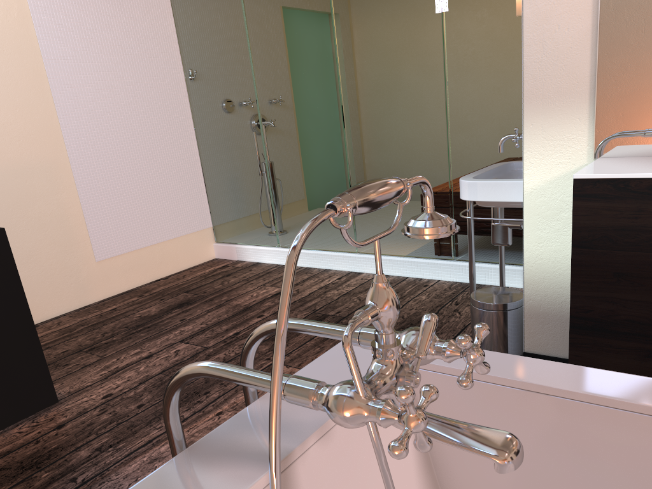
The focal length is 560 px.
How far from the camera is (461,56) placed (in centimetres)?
303

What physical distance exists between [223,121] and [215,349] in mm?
1993

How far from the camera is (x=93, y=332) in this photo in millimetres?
3199

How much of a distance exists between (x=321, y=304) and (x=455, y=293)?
771 millimetres

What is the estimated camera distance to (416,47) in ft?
10.4

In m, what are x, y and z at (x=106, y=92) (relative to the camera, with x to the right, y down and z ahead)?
(-1.43, -1.14, 3.69)

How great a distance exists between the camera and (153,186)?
13.3 feet

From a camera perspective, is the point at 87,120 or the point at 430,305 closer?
the point at 430,305

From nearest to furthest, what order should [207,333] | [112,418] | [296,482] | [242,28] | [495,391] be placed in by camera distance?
[296,482] < [495,391] < [112,418] < [207,333] < [242,28]

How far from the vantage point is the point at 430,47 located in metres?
3.12

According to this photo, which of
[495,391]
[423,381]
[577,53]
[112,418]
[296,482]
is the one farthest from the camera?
[112,418]

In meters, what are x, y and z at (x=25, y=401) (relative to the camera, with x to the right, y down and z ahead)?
(-1.22, 0.55, 2.29)

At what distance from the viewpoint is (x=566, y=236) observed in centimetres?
199

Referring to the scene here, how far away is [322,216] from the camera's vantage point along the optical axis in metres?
0.50

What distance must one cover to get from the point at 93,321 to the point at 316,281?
139 centimetres

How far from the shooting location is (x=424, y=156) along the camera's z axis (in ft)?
10.9

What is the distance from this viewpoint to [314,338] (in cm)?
281

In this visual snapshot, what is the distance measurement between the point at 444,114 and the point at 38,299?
2648 millimetres

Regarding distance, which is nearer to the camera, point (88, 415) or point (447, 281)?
point (88, 415)

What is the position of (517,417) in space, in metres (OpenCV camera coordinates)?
(0.31, 0.24, 0.91)

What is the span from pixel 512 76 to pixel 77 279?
113 inches

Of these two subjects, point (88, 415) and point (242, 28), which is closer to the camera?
point (88, 415)

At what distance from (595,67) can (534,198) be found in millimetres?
461
